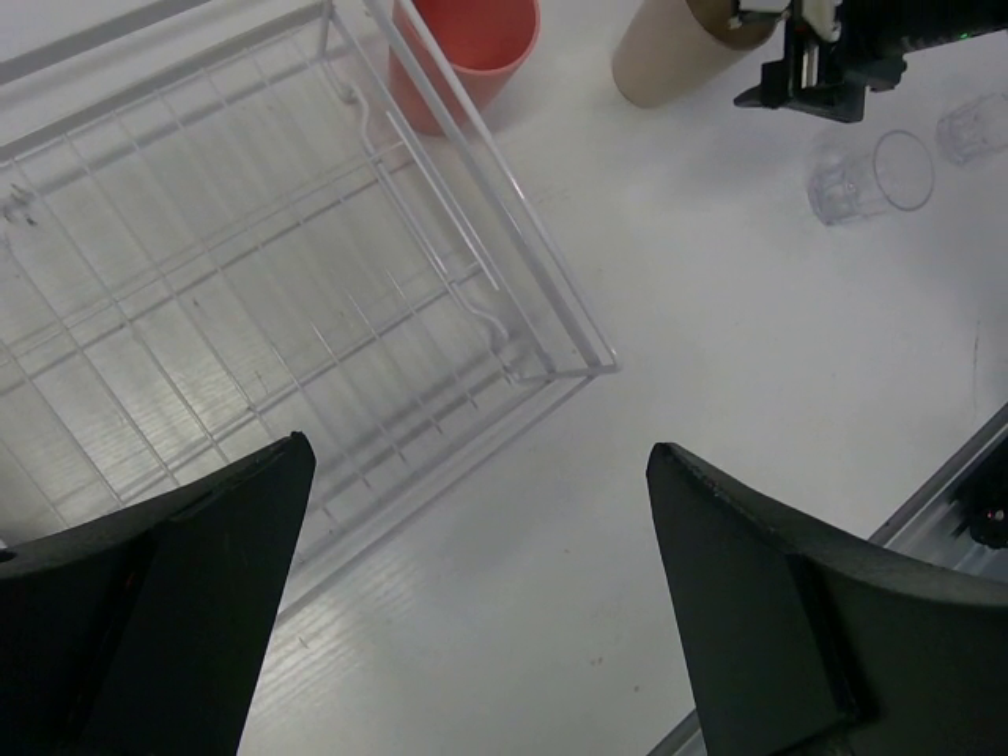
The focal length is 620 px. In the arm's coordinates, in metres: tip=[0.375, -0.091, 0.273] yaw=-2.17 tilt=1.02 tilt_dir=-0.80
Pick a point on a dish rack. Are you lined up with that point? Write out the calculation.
Dish rack: at (243, 260)
Where the gripper would land if lowered vertically: (365, 448)
Error right in the image ≈ -0.081 m
Error up in the image ≈ 0.114 m
Image right, in the arm's axes = (cos(yaw), sin(yaw)) = (cos(-2.17), sin(-2.17)) = (-0.564, -0.826)
Image up, in the arm's axes = (-sin(yaw), cos(yaw)) = (0.826, -0.564)
Move = error right × image right + error up × image up = -0.081 × (-0.564, -0.826) + 0.114 × (0.826, -0.564) = (0.140, 0.003) m
Target = tip + move = (0.375, -0.091) + (0.140, 0.003) = (0.515, -0.088) m
Length of the move = √(0.140² + 0.003²) = 0.140 m
Lined up (within 0.02 m)? 0.140 ≥ 0.02, so no
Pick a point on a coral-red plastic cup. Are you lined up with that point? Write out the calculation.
Coral-red plastic cup: at (489, 38)
Where the gripper would land if lowered vertically: (365, 448)
Error right in the image ≈ 0.055 m
Error up in the image ≈ 0.249 m
Image right, in the arm's axes = (cos(yaw), sin(yaw)) = (cos(-2.17), sin(-2.17)) = (-0.564, -0.826)
Image up, in the arm's axes = (-sin(yaw), cos(yaw)) = (0.826, -0.564)
Move = error right × image right + error up × image up = 0.055 × (-0.564, -0.826) + 0.249 × (0.826, -0.564) = (0.175, -0.186) m
Target = tip + move = (0.375, -0.091) + (0.175, -0.186) = (0.550, -0.277) m
Length of the move = √(0.175² + (-0.186)²) = 0.255 m
Lined up (within 0.02 m)? 0.255 ≥ 0.02, so no
